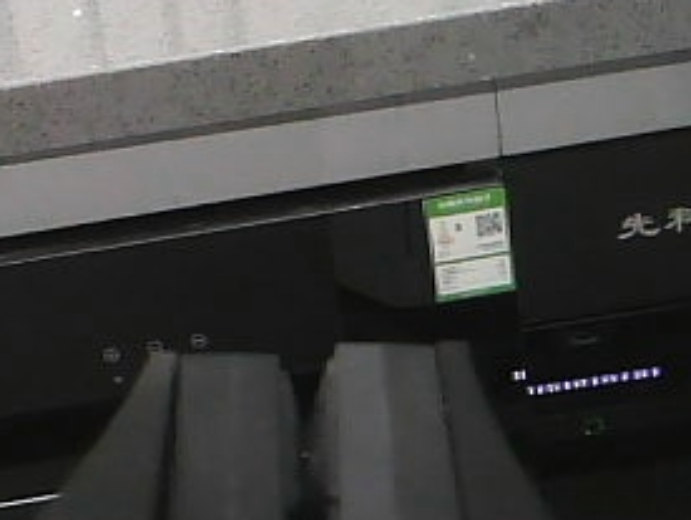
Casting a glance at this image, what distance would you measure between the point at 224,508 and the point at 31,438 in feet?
2.127

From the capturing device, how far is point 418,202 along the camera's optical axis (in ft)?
2.203

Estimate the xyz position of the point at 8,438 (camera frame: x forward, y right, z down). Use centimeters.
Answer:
(71.5, -19.1, 10.0)

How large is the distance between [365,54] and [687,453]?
0.326 metres

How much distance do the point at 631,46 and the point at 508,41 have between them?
6.4 centimetres

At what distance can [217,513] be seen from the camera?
9.5 cm

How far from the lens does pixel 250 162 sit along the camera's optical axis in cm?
66.0

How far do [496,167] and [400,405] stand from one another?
0.578 metres

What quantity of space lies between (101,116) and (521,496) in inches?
22.20

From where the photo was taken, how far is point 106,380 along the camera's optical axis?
70.2cm

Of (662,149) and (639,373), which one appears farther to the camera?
(639,373)

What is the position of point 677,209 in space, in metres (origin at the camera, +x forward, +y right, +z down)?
(0.697, 0.183, -0.028)

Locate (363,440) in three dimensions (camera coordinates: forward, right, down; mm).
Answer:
(102, 1, 14)

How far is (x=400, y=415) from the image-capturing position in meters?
0.105

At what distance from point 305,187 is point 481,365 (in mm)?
144

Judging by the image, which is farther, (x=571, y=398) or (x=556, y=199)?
(x=571, y=398)

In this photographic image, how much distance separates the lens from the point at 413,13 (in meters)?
0.633

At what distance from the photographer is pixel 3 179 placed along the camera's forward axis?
652mm

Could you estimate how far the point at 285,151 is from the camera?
0.659 meters

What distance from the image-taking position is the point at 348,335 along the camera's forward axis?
0.702 metres
